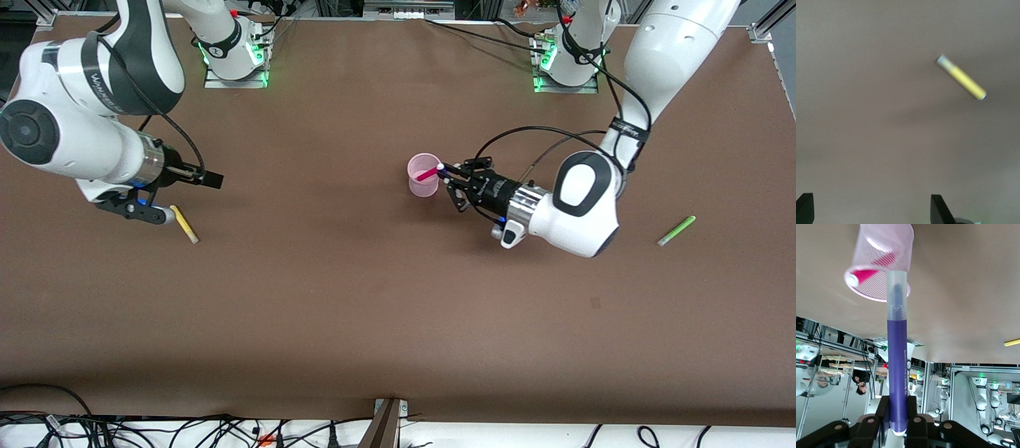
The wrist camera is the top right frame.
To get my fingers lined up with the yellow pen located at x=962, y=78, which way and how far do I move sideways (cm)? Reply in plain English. The lateral move that lines the hand up with the yellow pen located at x=962, y=78 is 17.0 cm right.
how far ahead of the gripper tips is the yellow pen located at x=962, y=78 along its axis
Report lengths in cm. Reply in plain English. The forward offset of the yellow pen located at x=962, y=78 from the gripper's fingertips along the approach axis is 27.5 cm.
